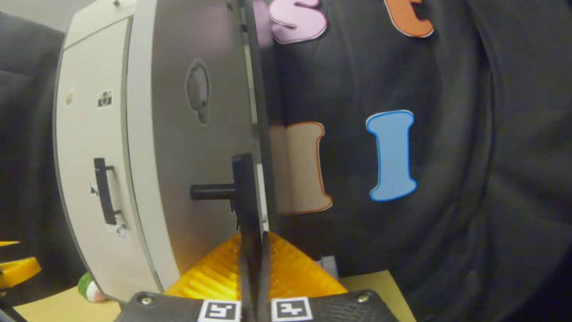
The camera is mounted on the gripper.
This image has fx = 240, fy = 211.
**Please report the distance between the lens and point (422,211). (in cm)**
63.1

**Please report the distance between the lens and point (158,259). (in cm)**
9.7

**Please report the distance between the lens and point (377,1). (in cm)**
50.9

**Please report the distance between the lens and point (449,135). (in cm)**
55.6

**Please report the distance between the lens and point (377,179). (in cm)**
63.9

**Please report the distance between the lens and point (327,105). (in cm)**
61.4

